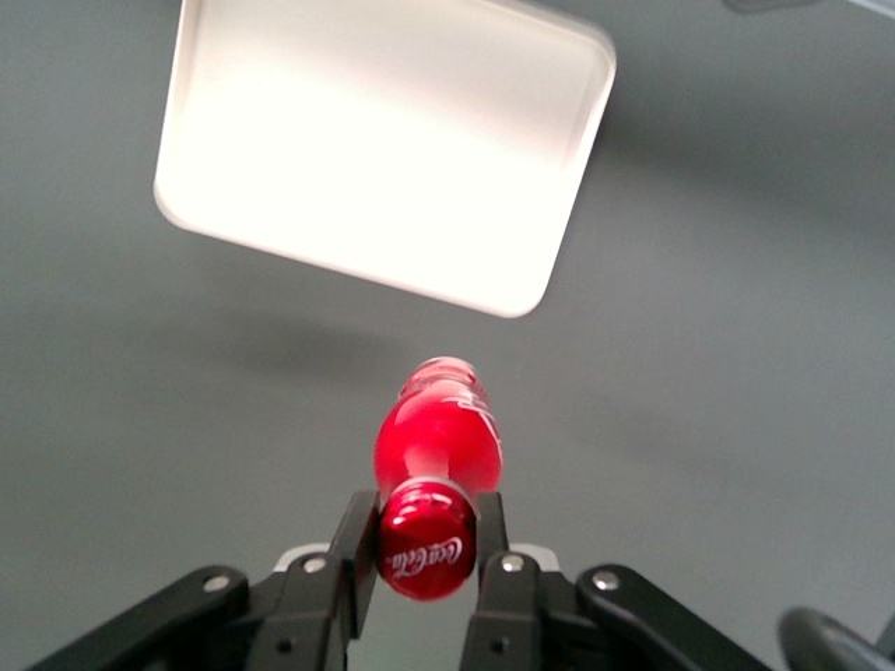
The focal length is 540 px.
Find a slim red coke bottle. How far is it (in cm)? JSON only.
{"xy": [437, 455], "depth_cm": 17.0}
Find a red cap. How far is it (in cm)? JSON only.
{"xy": [427, 524], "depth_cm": 13.4}
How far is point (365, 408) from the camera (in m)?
0.563
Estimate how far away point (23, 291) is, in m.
0.512
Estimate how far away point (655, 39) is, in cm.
48.6
